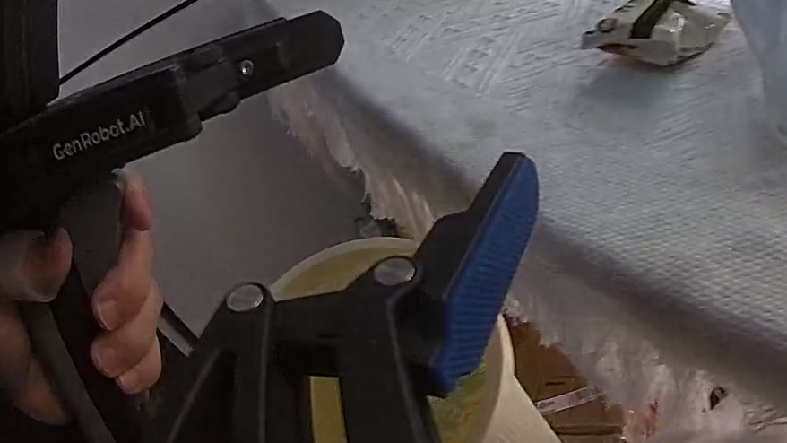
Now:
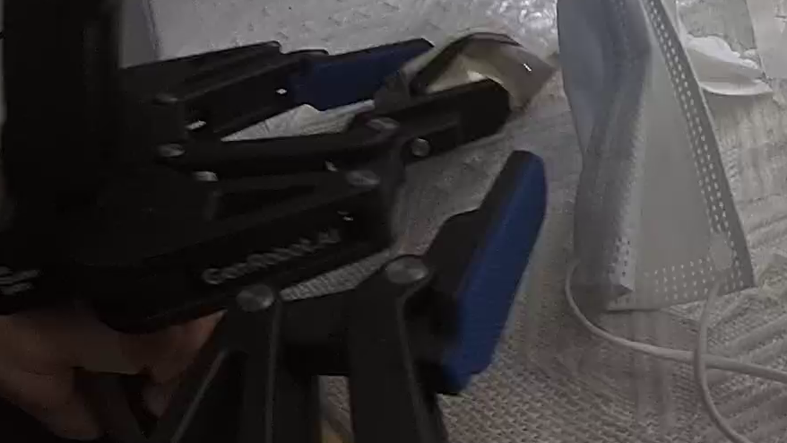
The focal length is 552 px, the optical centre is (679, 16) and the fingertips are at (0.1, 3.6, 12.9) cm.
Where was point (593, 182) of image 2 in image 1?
[775, 63]
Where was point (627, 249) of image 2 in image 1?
out of view
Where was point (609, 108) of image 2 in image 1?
[778, 20]
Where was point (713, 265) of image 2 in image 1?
out of view
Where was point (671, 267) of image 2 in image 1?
out of view
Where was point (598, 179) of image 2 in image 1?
[779, 60]
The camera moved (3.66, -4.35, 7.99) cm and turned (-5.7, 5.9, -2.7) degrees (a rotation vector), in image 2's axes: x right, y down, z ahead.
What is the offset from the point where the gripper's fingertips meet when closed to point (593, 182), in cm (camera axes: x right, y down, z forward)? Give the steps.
In image 1: (775, 63)
Lens distortion: small
With the camera's turn undone = (775, 63) rotated by (5.7, -5.9, 2.7) degrees = (716, 11)
Parallax in y = 11 - 182 = -171 px
Pixels from centre = 11 - 16 = -5 px
Depth = (focal length * move down - pixels from centre * move ahead) / parallax = (552 * (-4.35) - (-5) * 7.99) / (-171) = (-2401.2 - (-39.95)) / (-171) = -2361.25 / (-171) = 13.8 cm
Right of the camera: about -2.2 cm
Down from the camera: about 4.3 cm
From the fingertips = (right, down, depth) - fingertips = (-2.2, 4.3, 13.8) - (0.1, 3.6, 12.9) = (-2.3, 0.7, 0.9) cm
Would closing now pinch that exact spot? maybe
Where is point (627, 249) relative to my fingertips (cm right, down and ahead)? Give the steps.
In image 1: out of view, so can't triangulate
Depth: about 11.2 cm
Right of the camera: about -1.1 cm
Down from the camera: about 5.1 cm
From the fingertips = (right, down, depth) - fingertips = (-1.1, 5.1, 11.2) - (0.1, 3.6, 12.9) = (-1.2, 1.5, -1.7) cm
Would closing now pinch that exact spot? yes
